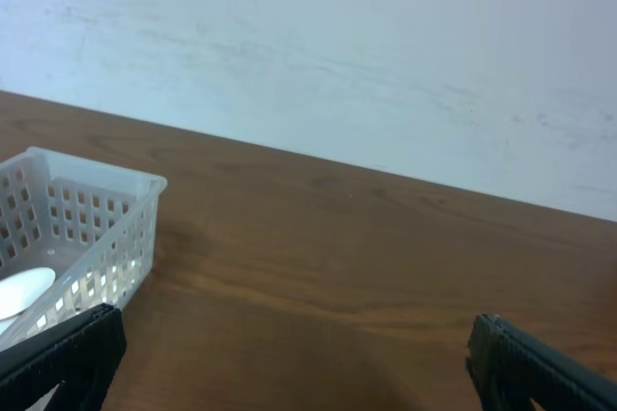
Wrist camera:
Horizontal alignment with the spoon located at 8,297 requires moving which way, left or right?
Left.
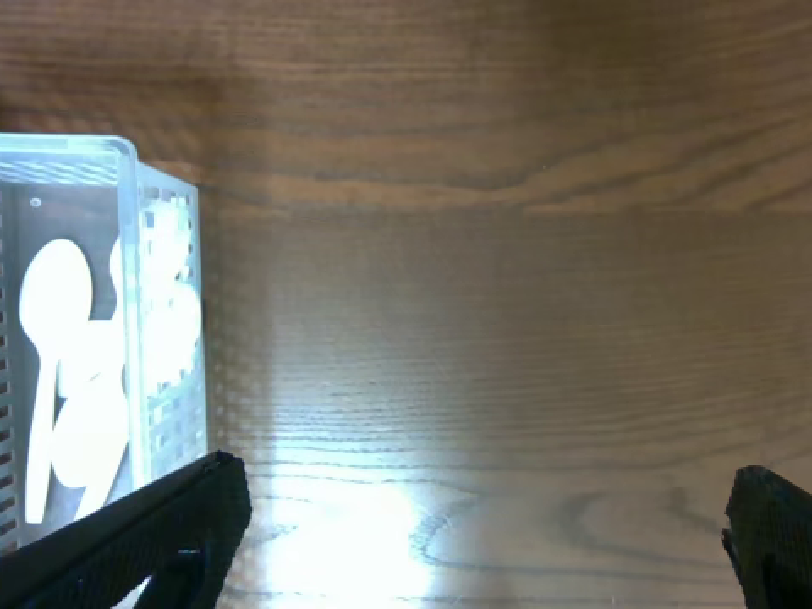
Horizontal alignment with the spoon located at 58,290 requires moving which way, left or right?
Left.
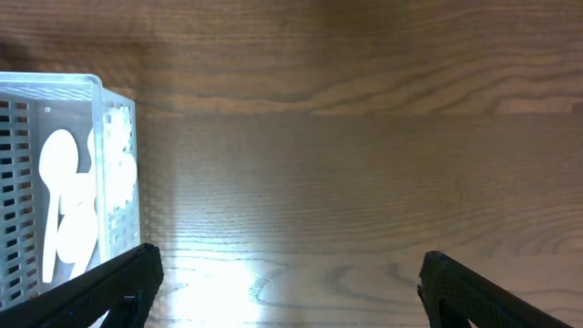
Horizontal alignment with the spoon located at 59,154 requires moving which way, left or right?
Left.
